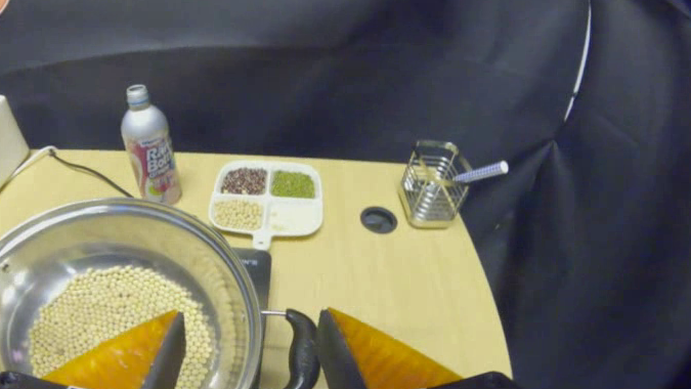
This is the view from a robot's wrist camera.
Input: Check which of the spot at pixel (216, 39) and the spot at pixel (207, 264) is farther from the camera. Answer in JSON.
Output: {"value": "spot at pixel (216, 39)"}
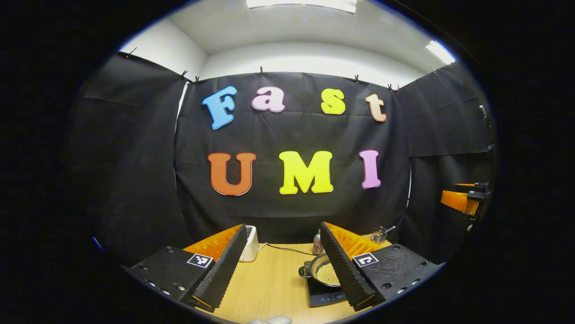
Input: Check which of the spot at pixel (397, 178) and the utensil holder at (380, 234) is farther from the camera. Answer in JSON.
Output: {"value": "spot at pixel (397, 178)"}
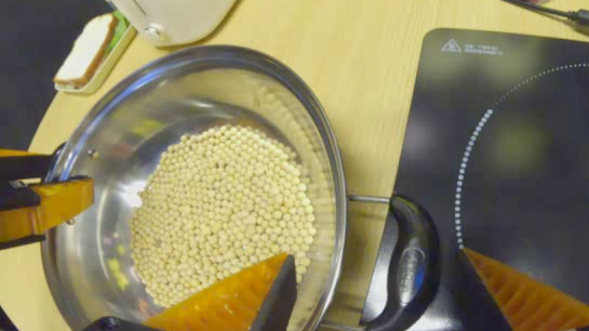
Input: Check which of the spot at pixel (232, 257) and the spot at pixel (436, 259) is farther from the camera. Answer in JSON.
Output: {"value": "spot at pixel (232, 257)"}
